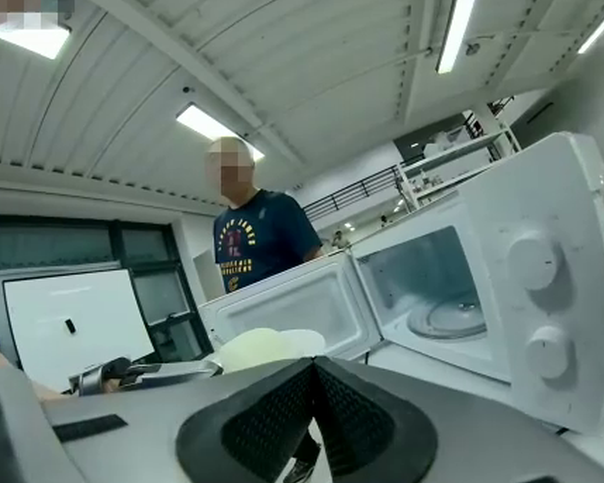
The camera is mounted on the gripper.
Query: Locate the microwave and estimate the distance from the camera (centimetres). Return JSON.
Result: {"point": [480, 278], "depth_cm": 18.0}
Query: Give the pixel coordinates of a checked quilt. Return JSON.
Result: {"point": null}
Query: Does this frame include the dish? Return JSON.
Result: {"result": true}
